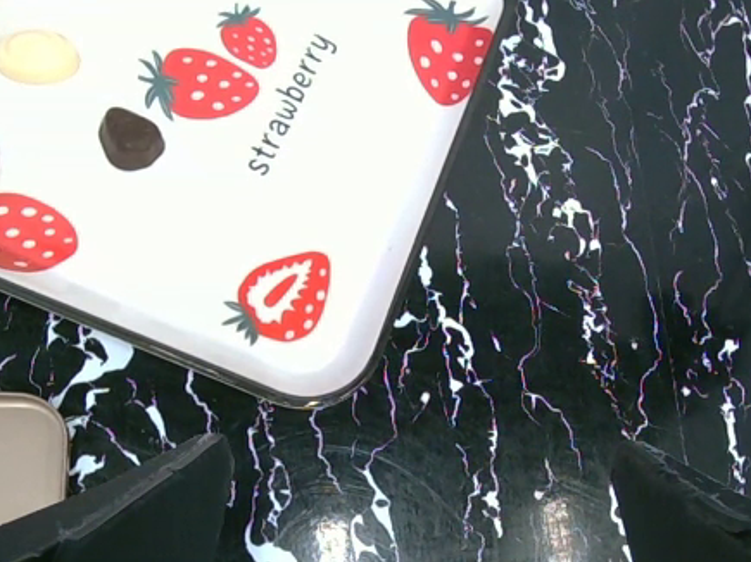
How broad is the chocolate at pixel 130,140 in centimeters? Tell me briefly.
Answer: About 3.3 cm, judging by the image.
